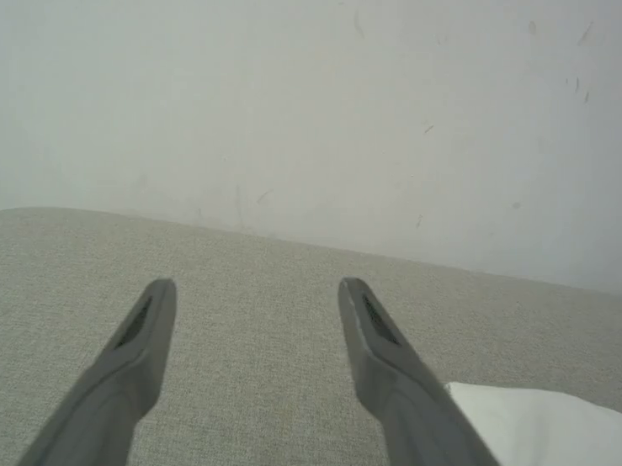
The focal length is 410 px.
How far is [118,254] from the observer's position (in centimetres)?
37.0

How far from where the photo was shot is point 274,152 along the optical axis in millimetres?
557

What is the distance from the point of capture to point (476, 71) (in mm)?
508

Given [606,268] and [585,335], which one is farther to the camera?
[606,268]

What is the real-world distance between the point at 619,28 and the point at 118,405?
0.625m

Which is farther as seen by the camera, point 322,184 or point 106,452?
point 322,184

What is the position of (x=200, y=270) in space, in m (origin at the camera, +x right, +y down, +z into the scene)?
(-0.100, 0.034, 0.369)

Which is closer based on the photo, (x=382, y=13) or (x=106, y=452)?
(x=106, y=452)

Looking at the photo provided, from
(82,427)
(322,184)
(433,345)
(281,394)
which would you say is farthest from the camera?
(322,184)

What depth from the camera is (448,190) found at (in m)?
0.583

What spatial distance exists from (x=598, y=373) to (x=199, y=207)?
0.488m

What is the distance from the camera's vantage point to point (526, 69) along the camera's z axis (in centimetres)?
50.8

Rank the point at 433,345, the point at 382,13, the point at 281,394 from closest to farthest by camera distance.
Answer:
the point at 281,394 < the point at 433,345 < the point at 382,13

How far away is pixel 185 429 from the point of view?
8.81 inches

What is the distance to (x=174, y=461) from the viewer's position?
0.208 meters

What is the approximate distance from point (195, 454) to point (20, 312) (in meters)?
0.173

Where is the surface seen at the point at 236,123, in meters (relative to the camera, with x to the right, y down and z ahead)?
(-0.098, -0.144, 0.537)

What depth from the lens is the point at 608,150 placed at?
557 millimetres

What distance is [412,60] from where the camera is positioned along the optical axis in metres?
0.501

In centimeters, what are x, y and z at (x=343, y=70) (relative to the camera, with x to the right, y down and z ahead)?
(3.8, -19.7, 50.5)

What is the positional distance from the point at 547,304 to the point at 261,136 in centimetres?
37.6

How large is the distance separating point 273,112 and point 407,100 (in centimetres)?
16.7

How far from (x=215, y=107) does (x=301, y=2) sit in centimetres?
16.2
